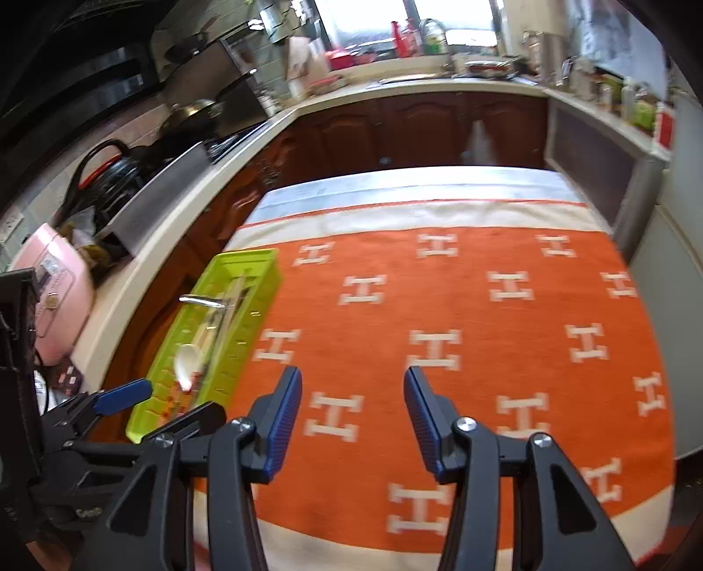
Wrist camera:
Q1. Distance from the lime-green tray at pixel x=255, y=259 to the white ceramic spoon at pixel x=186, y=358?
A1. It comes to 16.5 centimetres.

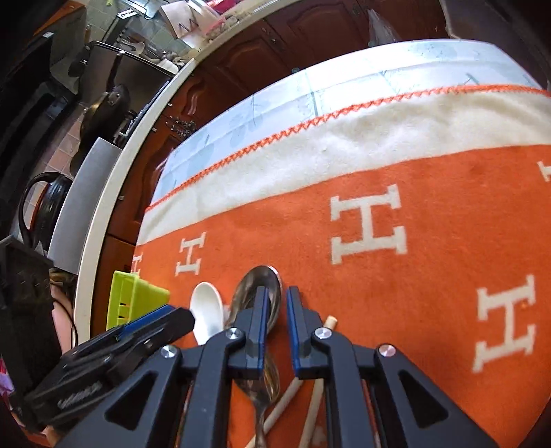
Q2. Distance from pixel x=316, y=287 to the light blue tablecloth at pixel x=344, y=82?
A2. It comes to 20.9 centimetres.

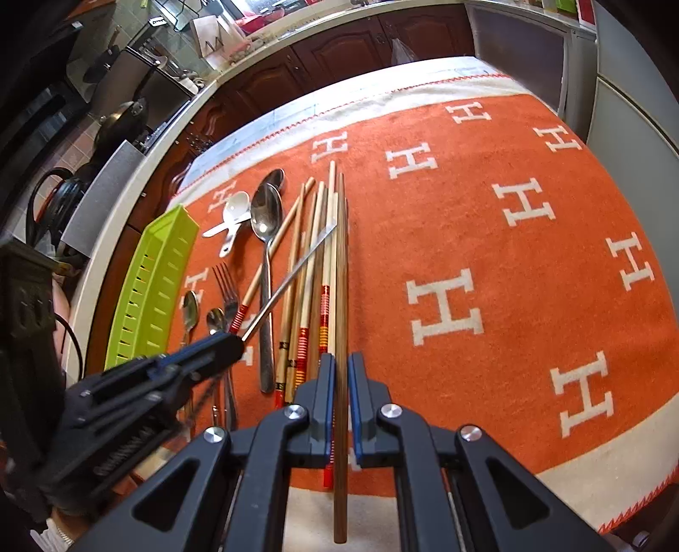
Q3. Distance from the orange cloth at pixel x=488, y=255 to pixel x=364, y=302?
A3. It comes to 9.4 centimetres.

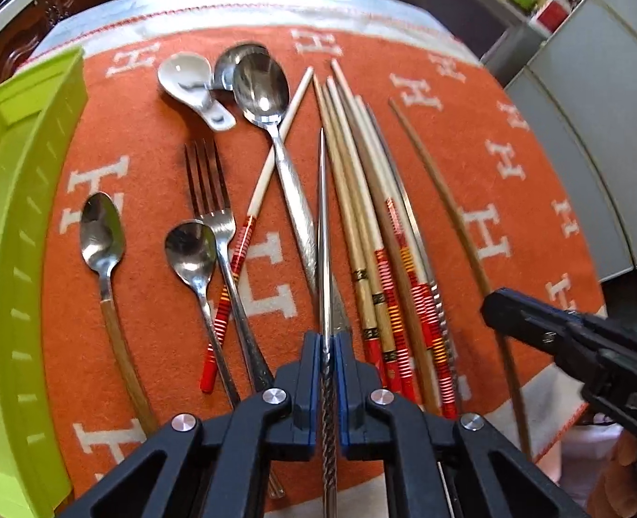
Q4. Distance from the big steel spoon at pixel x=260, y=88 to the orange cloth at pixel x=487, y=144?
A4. It comes to 21.6 centimetres.

